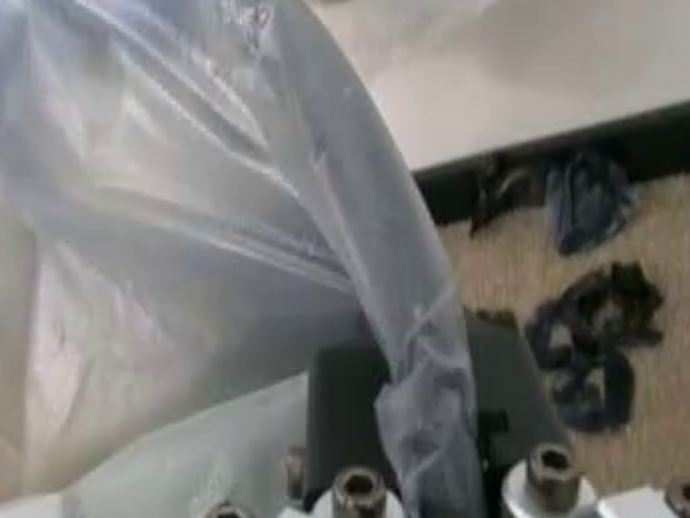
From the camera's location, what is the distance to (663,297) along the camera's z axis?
1.513 feet

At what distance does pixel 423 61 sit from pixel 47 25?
40.8cm

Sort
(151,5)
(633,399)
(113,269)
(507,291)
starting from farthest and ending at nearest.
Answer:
(507,291), (633,399), (113,269), (151,5)

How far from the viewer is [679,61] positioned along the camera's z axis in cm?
48.1

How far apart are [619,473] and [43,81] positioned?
15.55 inches

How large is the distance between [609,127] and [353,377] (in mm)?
465

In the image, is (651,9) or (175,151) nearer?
(175,151)

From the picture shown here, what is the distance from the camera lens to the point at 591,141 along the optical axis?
525 millimetres

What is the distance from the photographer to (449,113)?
54.6cm

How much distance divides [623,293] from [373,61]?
0.780 ft

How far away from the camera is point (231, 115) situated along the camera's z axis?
0.139m

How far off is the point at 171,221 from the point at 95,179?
2.0 cm

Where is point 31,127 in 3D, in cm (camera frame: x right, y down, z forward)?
(-7.3, -2.3, 15.1)

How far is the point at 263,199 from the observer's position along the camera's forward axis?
14.4 centimetres

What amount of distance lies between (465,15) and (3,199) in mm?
279

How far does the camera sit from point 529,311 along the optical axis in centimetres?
52.1

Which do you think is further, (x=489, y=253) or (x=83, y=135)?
(x=489, y=253)

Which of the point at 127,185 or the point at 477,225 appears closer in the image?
the point at 127,185

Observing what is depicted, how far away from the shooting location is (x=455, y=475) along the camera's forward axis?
9.6 cm

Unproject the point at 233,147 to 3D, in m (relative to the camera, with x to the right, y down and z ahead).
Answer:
(-0.024, -0.018, 0.143)

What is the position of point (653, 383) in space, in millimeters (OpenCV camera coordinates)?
(213, 65, 447)

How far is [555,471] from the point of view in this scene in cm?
9.0

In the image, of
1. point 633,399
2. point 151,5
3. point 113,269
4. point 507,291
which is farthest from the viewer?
point 507,291
